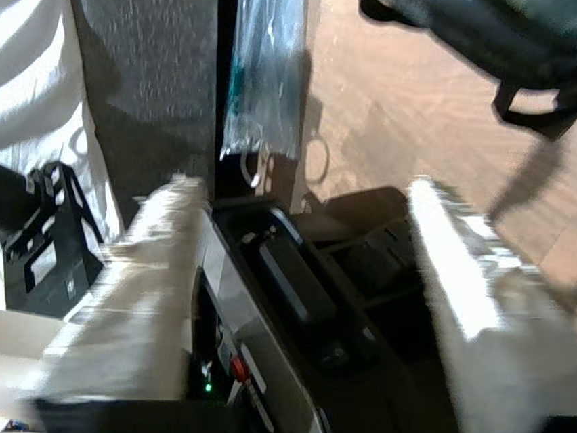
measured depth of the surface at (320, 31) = 0.643 m.
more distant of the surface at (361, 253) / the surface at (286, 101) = The surface at (286, 101).
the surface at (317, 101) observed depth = 0.686 m.
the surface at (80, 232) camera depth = 0.502 m.
